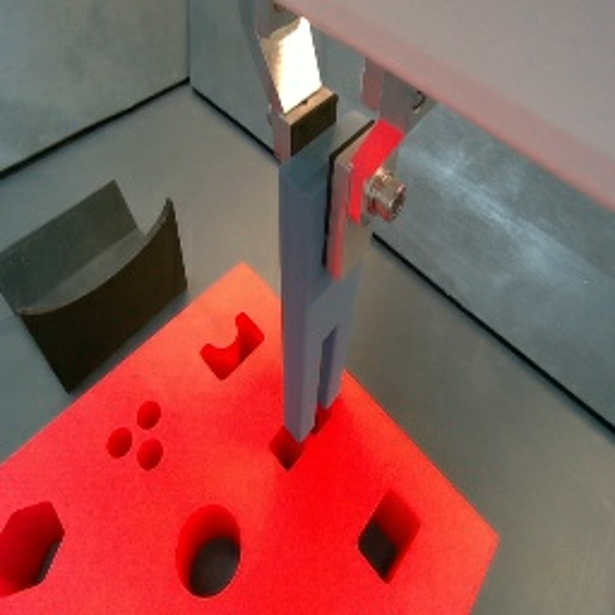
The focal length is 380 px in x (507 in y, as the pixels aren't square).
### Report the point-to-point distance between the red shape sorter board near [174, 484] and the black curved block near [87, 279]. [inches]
7.8 inches

